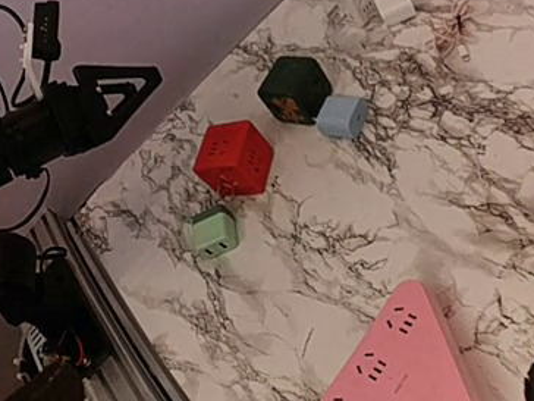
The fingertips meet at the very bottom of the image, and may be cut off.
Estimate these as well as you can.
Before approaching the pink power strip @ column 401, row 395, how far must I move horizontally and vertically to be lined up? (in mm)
Right: 75 mm, then down: 213 mm
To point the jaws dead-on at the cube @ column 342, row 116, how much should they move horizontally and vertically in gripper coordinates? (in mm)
Right: 53 mm, then down: 123 mm
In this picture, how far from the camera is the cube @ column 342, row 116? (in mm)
527 mm
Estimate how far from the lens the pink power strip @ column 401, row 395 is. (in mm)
319 mm
